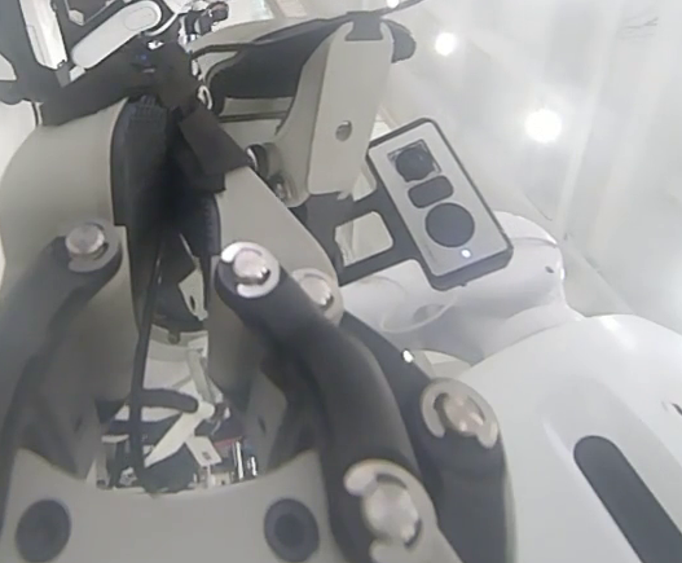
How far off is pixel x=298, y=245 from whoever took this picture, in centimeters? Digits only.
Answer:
11.1
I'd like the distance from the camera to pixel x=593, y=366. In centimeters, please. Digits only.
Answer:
44.7
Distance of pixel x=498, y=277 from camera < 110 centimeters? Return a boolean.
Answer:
true
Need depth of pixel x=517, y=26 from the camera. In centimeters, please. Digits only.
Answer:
501.8
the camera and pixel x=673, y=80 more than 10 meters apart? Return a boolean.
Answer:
false
